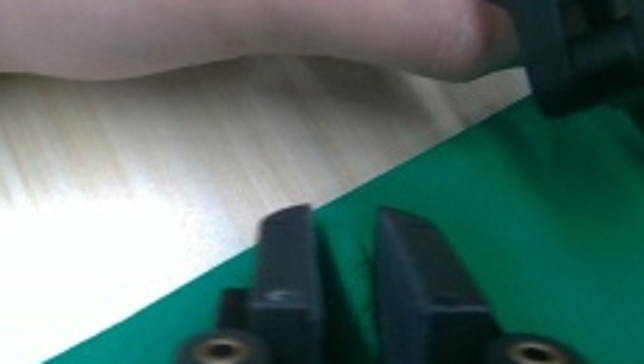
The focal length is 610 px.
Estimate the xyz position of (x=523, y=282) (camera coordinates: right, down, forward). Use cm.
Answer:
(3.2, 1.6, 10.0)

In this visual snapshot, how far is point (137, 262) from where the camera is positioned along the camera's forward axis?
126 mm

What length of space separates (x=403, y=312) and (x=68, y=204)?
8.7 cm

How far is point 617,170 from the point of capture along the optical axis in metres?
0.130

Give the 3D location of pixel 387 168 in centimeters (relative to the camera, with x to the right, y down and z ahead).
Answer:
(1.4, -0.3, 13.8)

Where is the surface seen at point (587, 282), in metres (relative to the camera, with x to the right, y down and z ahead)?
(0.043, 0.016, 0.100)

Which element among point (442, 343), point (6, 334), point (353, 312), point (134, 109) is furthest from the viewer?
point (134, 109)

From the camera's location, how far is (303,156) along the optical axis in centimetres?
13.9

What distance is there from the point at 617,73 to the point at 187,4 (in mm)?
65

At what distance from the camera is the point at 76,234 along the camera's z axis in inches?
5.07

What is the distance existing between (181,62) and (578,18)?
67mm

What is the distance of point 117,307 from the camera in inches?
4.77

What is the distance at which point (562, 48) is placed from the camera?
3.24 inches

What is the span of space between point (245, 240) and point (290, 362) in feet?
0.191

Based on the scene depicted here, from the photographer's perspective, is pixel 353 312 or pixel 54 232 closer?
pixel 353 312

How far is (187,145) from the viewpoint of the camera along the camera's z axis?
140mm

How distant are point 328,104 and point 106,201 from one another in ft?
0.185

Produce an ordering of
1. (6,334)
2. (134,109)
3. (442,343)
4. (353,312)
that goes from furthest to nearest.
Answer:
(134,109) > (6,334) > (353,312) > (442,343)

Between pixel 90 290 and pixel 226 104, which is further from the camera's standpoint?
pixel 226 104

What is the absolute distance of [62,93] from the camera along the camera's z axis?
0.480ft

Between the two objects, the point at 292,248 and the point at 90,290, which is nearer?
the point at 292,248

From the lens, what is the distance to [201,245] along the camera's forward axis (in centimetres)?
12.8

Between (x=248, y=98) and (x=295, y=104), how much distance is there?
1.2 cm
